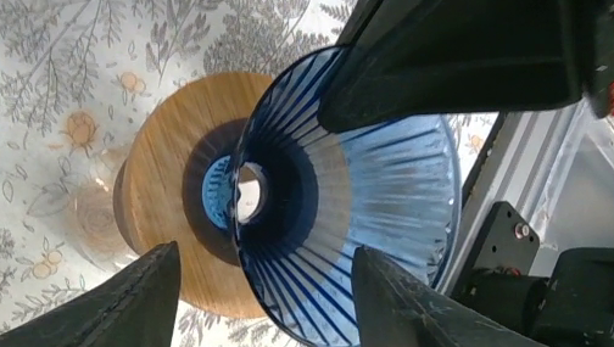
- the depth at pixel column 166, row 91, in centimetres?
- Somewhere near 34.8 cm.
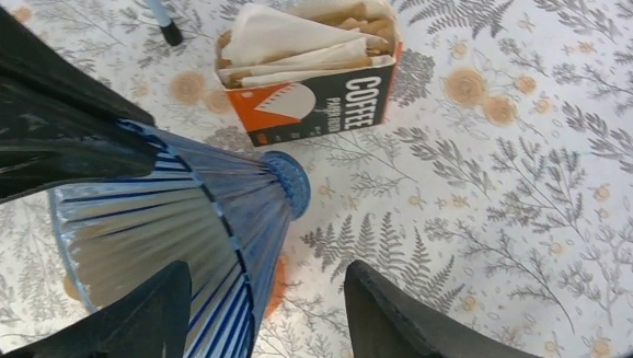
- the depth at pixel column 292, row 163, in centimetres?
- Somewhere near 20.1 cm.
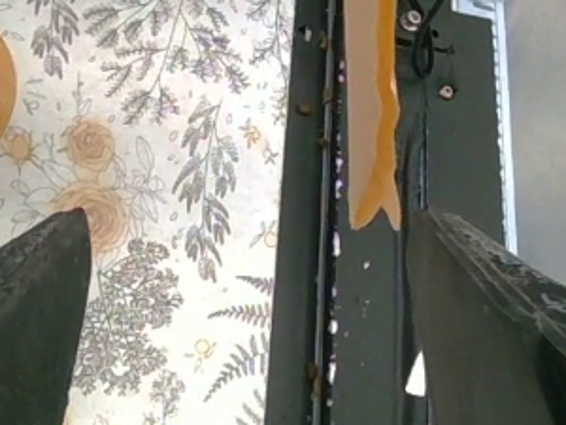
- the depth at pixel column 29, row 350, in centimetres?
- Somewhere near 11.1 cm.
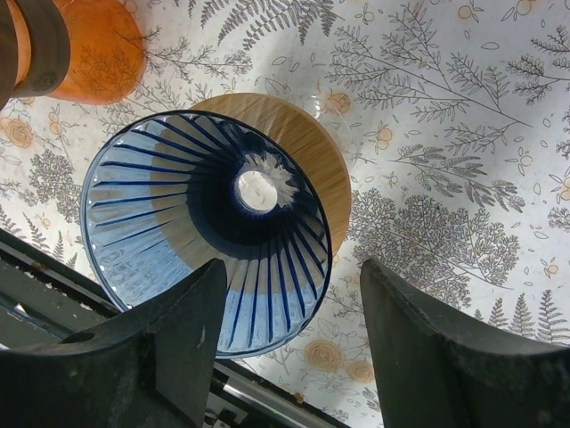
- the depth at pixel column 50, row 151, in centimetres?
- Somewhere near 37.5 cm.
